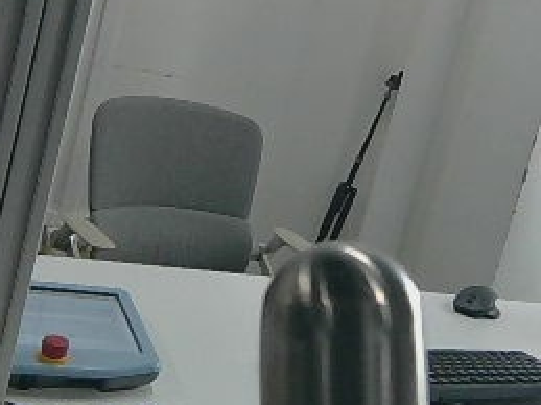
Q1. Give me the range from the camera to the point at (x=44, y=36).
Options: 0.6 m | 1.3 m | 0.3 m
A1. 0.6 m

Q2. Would you say the point at (x=201, y=312) or the point at (x=539, y=82) is farther from the camera?
Options: the point at (x=201, y=312) | the point at (x=539, y=82)
A2. the point at (x=539, y=82)

Q3. From the camera, how far is the point at (x=11, y=36)?
Options: 0.3 m | 0.2 m | 0.1 m | 0.6 m
A3. 0.6 m

Q4. Please compute the straight-line distance between the point at (x=322, y=113) and the point at (x=44, y=36).
Options: 2.4 m | 1.2 m | 4.9 m | 0.6 m
A4. 2.4 m

